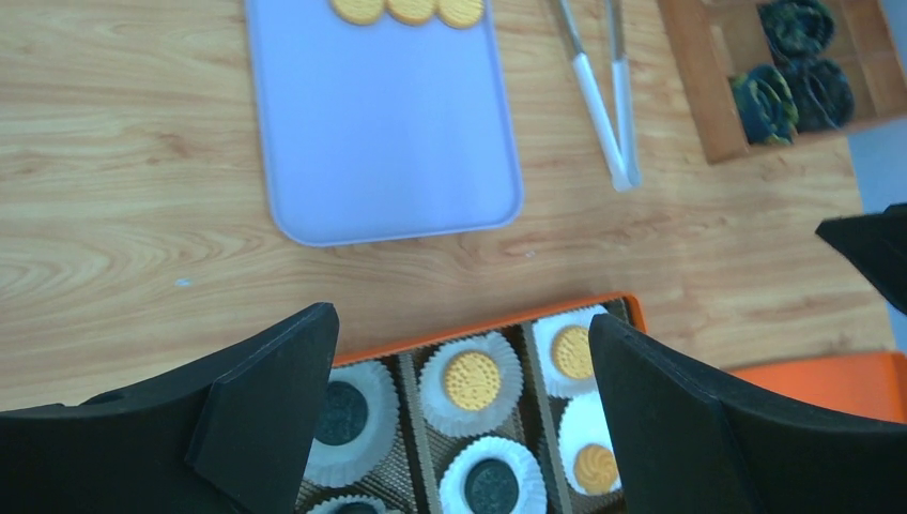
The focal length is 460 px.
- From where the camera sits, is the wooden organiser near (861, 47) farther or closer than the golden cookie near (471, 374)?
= farther
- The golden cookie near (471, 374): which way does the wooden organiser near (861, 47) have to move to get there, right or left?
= left
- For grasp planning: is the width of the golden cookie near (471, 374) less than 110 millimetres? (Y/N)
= Y
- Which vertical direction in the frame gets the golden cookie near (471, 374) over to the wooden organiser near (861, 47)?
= up
